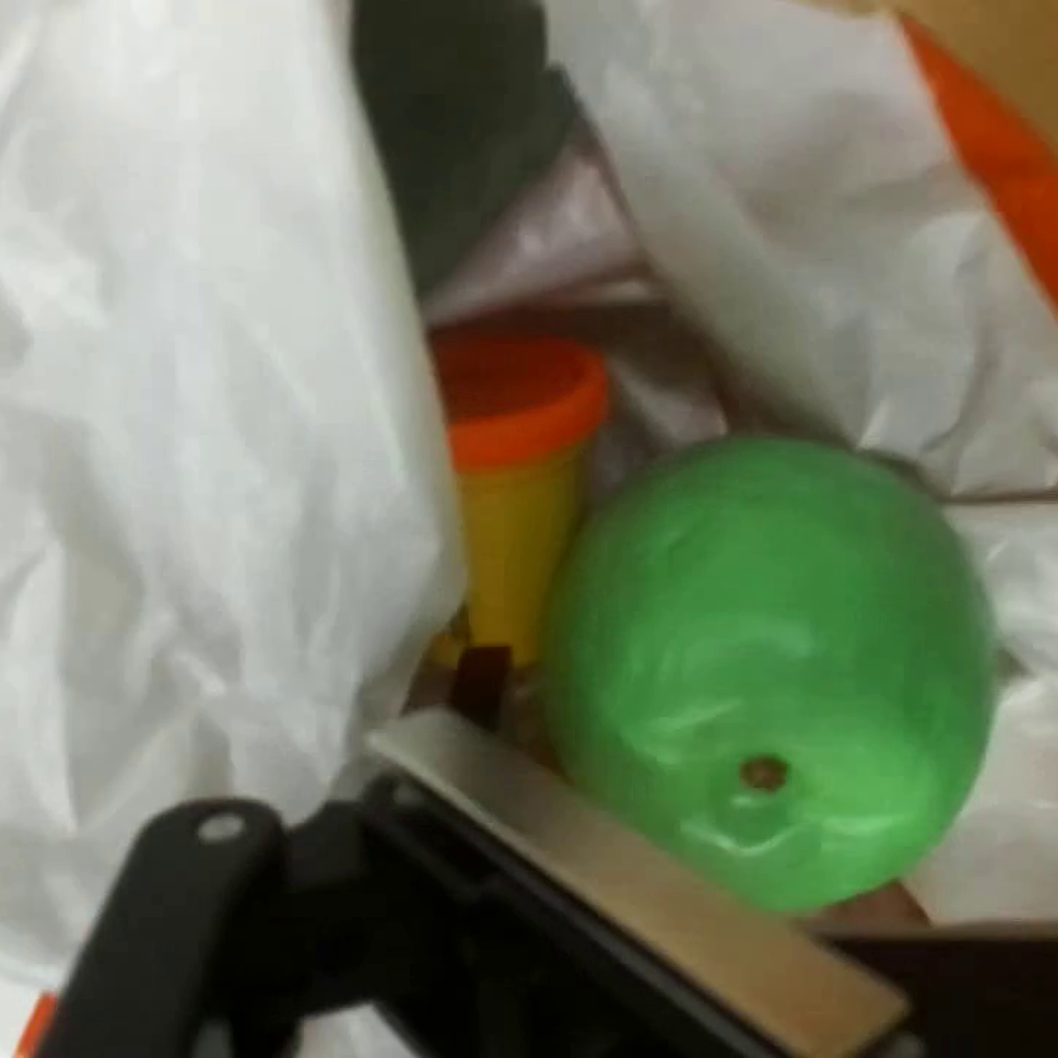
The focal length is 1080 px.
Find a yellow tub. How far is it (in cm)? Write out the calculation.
Location: (516, 542)
Opposite edges: (518, 335), (546, 607)
Apparent size = sqrt((546 - 518)^2 + (607 - 335)^2) = 273 px
Physical size: about 5.2 cm
Depth = focal length * physical size / apparent size = 1080 * 5.2 / 273 = 20.6 cm
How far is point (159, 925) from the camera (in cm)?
9.0
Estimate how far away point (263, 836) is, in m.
0.10
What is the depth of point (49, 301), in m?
0.12
